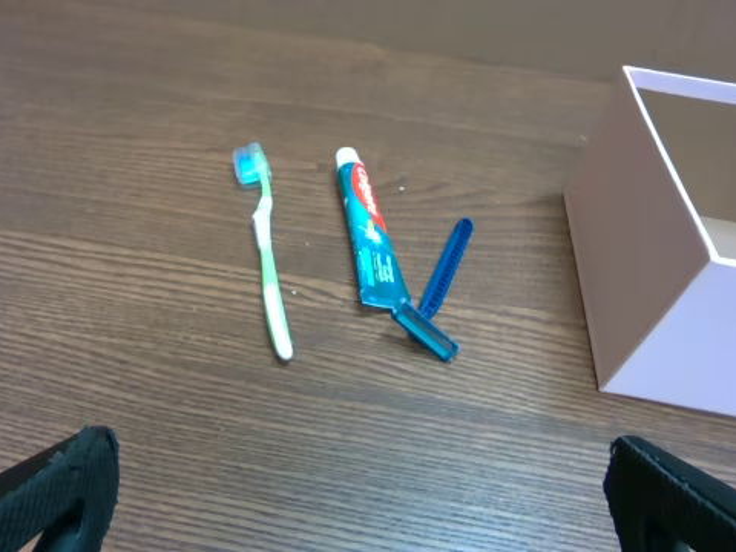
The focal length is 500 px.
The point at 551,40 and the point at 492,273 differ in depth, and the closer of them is the point at 492,273.
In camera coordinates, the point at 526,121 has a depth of 0.468 meters.
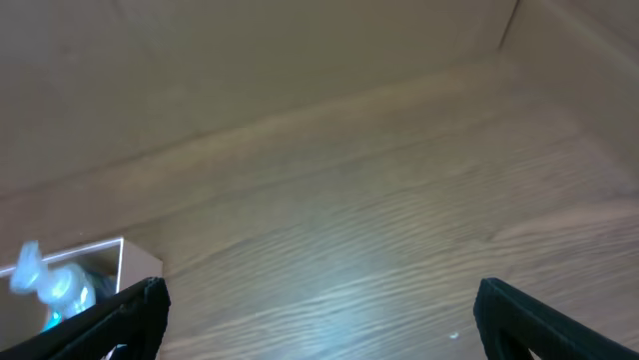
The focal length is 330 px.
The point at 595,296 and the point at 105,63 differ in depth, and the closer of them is the point at 595,296.
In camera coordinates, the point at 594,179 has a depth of 0.514 meters.
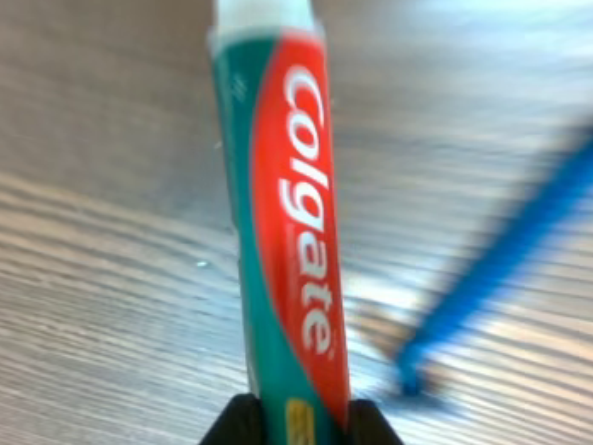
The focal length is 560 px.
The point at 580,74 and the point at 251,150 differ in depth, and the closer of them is the point at 251,150.
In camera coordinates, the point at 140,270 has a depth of 0.182 meters.
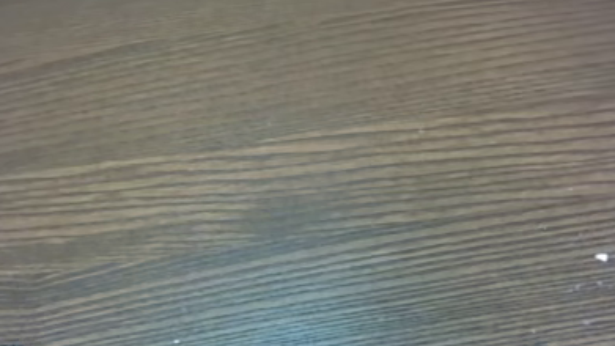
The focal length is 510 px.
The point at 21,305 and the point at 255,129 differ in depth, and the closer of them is the point at 21,305.
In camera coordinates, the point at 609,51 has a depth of 0.354 meters.
